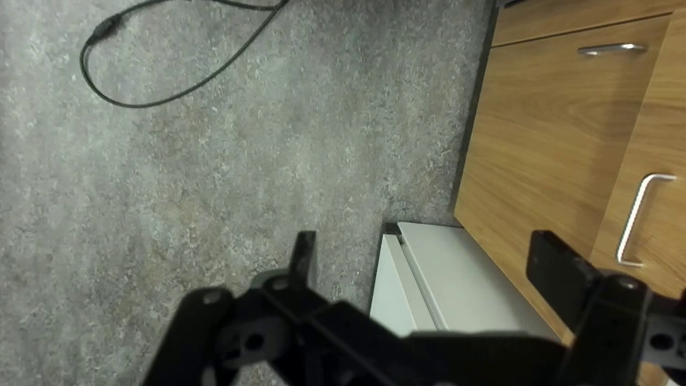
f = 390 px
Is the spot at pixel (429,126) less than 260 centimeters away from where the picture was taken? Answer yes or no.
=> Yes
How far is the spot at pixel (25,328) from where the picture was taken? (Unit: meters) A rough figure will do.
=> 1.41 meters
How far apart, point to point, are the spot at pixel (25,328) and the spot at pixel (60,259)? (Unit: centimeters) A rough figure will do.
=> 33 centimeters
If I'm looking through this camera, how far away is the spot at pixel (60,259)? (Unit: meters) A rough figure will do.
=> 1.33 meters
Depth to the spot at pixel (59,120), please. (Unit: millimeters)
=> 1186 millimeters
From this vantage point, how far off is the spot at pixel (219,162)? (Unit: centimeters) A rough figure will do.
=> 122 centimeters
